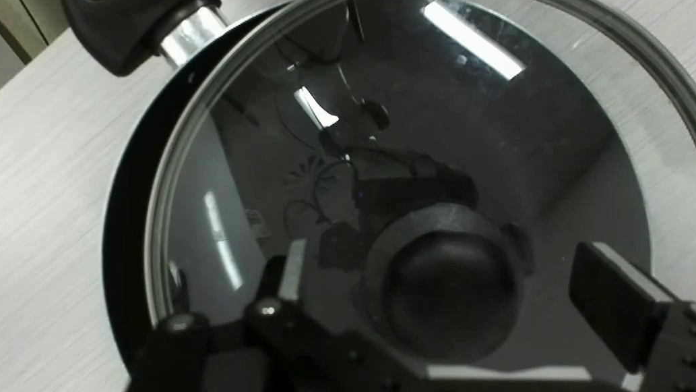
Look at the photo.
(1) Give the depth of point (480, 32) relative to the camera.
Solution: 202 millimetres
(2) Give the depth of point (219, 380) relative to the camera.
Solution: 107 millimetres
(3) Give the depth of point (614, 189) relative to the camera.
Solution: 200 millimetres
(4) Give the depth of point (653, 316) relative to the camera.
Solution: 124 millimetres
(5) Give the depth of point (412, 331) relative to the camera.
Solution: 166 millimetres
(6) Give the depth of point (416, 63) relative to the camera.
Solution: 204 millimetres
